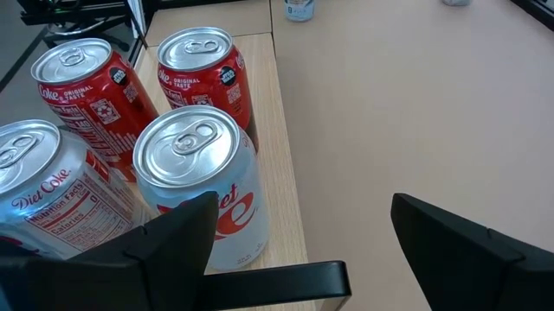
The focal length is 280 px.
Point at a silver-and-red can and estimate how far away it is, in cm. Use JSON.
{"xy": [202, 78], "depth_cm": 20.2}
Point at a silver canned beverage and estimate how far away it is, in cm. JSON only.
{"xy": [195, 155], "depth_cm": 14.7}
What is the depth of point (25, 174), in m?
0.15
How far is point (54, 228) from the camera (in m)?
0.16
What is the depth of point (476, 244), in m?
0.07
